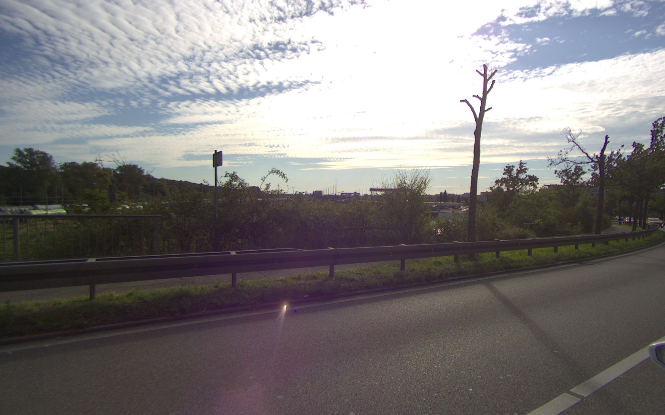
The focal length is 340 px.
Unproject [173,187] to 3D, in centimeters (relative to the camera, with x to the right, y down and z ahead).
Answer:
(-401, -53, 845)

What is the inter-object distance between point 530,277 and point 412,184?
240 inches

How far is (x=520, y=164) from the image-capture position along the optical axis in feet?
118

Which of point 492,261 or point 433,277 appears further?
point 492,261

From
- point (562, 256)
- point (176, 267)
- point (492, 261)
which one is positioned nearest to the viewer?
point (176, 267)

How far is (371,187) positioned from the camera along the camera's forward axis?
1345 centimetres

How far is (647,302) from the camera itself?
598 cm

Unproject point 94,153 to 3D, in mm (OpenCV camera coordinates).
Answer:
(-8411, -1895, 11936)

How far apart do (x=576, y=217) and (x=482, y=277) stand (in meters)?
24.4

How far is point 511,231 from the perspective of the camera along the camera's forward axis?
18266mm

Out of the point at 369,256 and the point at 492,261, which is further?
the point at 492,261

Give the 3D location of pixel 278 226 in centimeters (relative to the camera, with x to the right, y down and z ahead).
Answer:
(-161, 44, 966)

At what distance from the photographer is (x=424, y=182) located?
13890 millimetres

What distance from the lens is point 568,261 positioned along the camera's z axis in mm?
10922

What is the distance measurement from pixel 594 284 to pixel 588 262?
4.35 metres

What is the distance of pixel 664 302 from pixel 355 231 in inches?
300

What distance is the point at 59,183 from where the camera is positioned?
438 inches

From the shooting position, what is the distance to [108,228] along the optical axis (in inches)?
335

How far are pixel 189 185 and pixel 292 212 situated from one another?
284cm

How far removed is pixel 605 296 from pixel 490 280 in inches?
80.6

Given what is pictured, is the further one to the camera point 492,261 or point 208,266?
point 492,261

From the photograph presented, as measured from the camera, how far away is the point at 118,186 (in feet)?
39.8

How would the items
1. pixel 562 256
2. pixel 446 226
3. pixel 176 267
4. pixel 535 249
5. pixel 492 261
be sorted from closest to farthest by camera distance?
pixel 176 267
pixel 492 261
pixel 562 256
pixel 535 249
pixel 446 226
